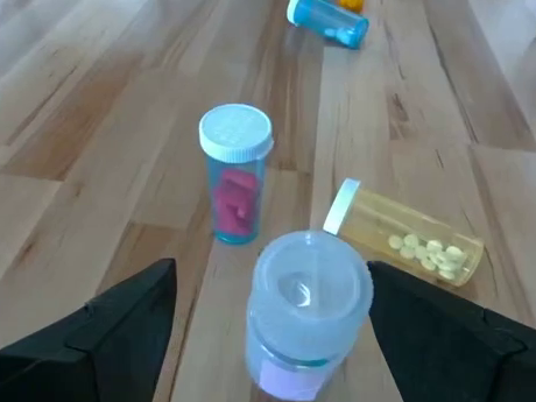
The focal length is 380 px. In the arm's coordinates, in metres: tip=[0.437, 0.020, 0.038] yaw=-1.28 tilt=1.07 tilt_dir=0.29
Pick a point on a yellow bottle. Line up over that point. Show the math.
Yellow bottle: at (407, 233)
Spot straight below the gripper: (278, 278)
Offset right in the image ≈ 0.063 m
Offset up in the image ≈ 0.047 m
Image right, in the arm's axes = (cos(yaw), sin(yaw)) = (cos(-1.28), sin(-1.28)) = (0.287, -0.958)
Image up, in the arm's axes = (-sin(yaw), cos(yaw)) = (0.958, 0.287)
Move = offset right × image right + offset up × image up = 0.063 × (0.287, -0.958) + 0.047 × (0.958, 0.287) = (0.063, -0.047) m
Goal = tip + move = (0.437, 0.020) + (0.063, -0.047) = (0.500, -0.027) m
Distance to move = √(0.063² + (-0.047)²) = 0.079 m
Lined up to begin with (within 0.02 m)? 0.079 ≥ 0.02, so no
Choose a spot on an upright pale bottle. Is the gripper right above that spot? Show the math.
Upright pale bottle: at (302, 314)
Spot straight below the gripper: (278, 278)
Offset right in the image ≈ 0.004 m
Offset up in the image ≈ -0.015 m
Image right, in the arm's axes = (cos(yaw), sin(yaw)) = (cos(-1.28), sin(-1.28)) = (0.287, -0.958)
Image up, in the arm's axes = (-sin(yaw), cos(yaw)) = (0.958, 0.287)
Move = offset right × image right + offset up × image up = 0.004 × (0.287, -0.958) + (-0.015) × (0.958, 0.287) = (-0.013, -0.008) m
Goal = tip + move = (0.437, 0.020) + (-0.013, -0.008) = (0.424, 0.012) m
Distance to move = √((-0.013)² + (-0.008)²) = 0.015 m
Lined up (within 0.02 m)? 0.015 < 0.02, so yes
